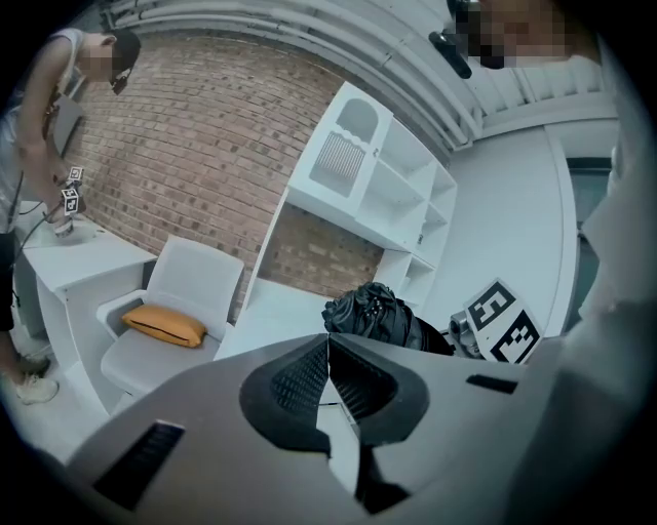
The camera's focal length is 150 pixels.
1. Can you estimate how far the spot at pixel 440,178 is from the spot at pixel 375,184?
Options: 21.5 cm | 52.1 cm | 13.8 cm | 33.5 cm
52.1 cm
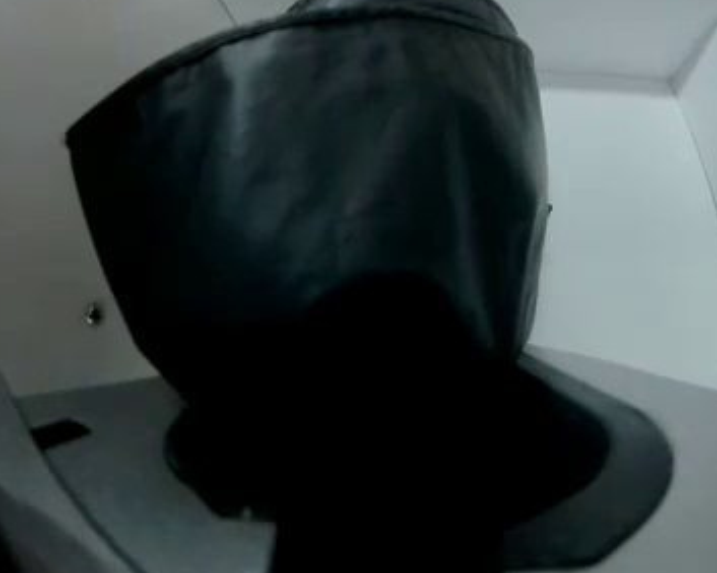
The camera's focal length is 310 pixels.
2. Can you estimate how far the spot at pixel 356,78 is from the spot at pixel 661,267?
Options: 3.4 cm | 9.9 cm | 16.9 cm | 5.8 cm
16.9 cm
